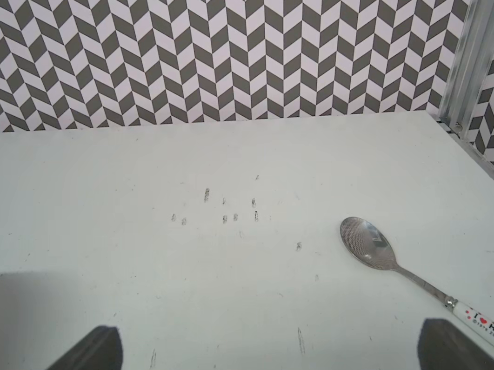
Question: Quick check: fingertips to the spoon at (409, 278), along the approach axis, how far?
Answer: 11.4 centimetres

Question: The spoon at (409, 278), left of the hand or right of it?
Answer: right

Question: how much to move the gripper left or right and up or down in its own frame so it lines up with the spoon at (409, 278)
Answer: right: 12.7 centimetres / down: 10.3 centimetres

